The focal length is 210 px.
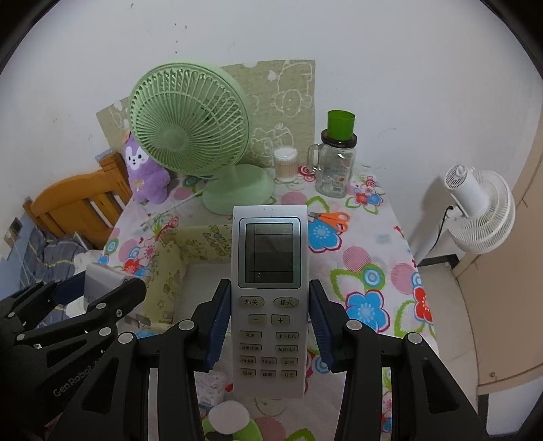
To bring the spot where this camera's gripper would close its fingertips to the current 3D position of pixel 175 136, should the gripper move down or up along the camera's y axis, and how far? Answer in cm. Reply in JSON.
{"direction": "up", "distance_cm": 17.5}

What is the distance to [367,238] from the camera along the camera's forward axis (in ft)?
1.225

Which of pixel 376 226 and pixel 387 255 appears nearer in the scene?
pixel 387 255

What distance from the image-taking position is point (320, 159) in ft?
1.314

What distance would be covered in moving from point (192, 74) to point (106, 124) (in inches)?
17.50

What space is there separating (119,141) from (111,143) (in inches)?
1.44

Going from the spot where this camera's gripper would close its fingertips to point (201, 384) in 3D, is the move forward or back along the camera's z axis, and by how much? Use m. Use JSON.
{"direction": "forward", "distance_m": 0.092}

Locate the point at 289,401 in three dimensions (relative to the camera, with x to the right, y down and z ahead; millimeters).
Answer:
(26, 231, 216)

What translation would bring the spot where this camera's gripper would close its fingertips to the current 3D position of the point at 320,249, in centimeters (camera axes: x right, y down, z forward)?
(8.9, -0.5, 24.1)

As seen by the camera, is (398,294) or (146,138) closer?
(146,138)

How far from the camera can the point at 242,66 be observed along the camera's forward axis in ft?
1.144

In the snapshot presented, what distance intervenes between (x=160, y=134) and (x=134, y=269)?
285mm

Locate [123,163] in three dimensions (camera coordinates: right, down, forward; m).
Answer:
(-0.452, -0.211, 0.502)

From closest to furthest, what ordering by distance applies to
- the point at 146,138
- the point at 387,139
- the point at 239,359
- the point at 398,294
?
the point at 239,359 → the point at 146,138 → the point at 398,294 → the point at 387,139

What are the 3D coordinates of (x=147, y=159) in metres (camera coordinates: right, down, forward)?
(-0.303, -0.178, 0.428)

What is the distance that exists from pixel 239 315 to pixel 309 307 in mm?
37

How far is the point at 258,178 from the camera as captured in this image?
1.591ft

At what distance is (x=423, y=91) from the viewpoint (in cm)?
34.0

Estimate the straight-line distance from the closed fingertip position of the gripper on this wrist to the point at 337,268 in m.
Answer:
0.243

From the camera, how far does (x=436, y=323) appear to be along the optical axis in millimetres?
828

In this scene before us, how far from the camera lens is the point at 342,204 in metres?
0.439

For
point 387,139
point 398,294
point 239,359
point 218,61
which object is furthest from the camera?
point 387,139

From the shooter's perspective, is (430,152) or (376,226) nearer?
(376,226)

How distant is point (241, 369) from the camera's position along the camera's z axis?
9.8cm

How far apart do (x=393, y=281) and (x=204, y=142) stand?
379mm

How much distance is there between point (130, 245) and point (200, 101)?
0.375 m

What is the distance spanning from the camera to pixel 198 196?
0.503 metres
